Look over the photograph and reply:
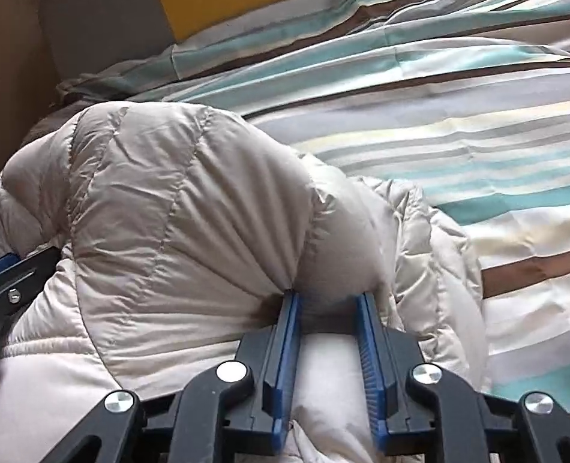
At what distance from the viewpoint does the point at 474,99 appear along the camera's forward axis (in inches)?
10.50

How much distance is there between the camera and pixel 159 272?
0.407 ft

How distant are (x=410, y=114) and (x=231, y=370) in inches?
10.43

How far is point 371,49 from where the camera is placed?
0.49 metres

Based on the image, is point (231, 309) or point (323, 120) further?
point (323, 120)

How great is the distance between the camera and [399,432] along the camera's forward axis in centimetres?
6.4

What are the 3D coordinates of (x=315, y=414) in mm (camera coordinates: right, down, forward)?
(7, 48, 88)

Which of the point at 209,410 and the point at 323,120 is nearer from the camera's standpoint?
the point at 209,410

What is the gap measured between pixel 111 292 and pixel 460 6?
70.2 centimetres

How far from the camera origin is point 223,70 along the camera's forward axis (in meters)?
0.72

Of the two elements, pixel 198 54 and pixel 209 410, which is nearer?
pixel 209 410

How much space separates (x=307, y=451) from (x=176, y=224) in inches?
3.35

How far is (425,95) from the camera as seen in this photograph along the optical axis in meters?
0.29

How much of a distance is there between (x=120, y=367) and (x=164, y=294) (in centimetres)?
3.0

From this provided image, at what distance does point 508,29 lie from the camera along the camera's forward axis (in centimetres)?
41.7

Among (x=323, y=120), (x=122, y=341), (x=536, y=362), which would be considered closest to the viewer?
(x=122, y=341)

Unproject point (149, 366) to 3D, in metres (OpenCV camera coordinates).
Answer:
(-0.045, 0.044, 0.109)

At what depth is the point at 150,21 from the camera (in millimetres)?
744

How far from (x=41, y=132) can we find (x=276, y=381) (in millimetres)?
909

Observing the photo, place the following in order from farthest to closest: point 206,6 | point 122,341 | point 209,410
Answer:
point 206,6, point 122,341, point 209,410

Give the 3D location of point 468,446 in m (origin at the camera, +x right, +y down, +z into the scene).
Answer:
(0.031, 0.039, 0.052)

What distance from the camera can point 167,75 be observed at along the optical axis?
29.29 inches

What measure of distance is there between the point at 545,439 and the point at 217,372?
71 millimetres
